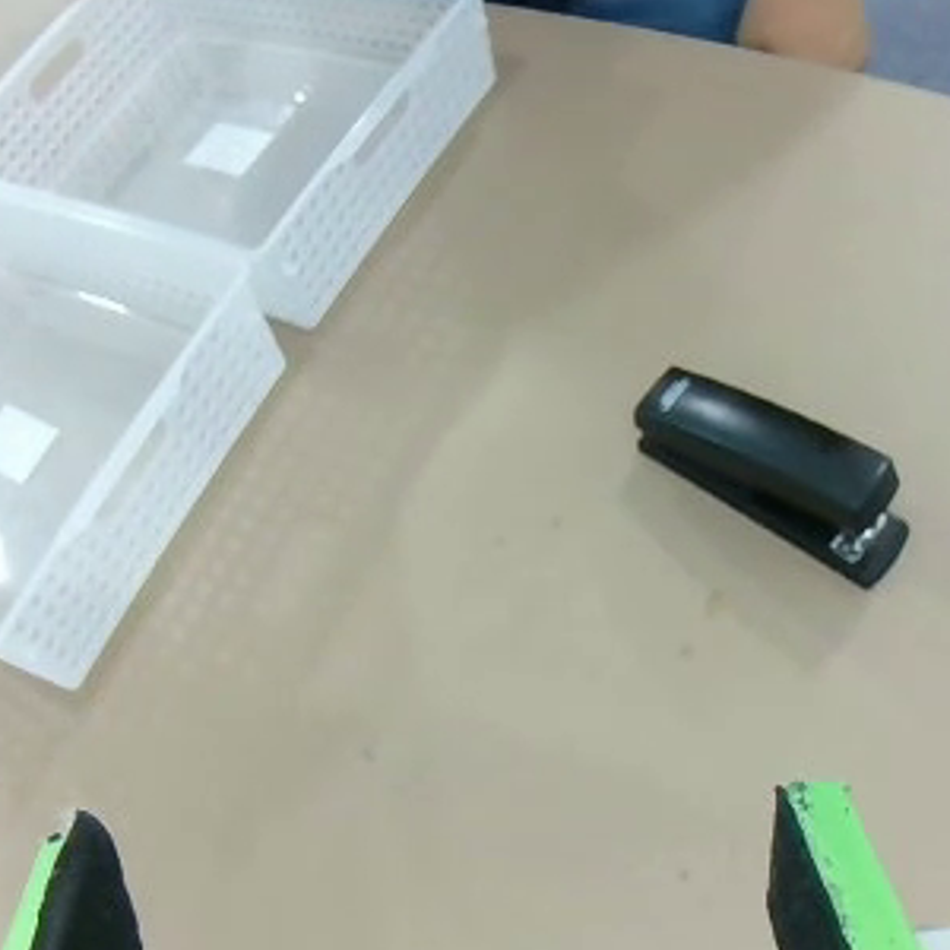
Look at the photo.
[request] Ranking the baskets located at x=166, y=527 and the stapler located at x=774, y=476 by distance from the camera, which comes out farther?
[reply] I think the baskets.
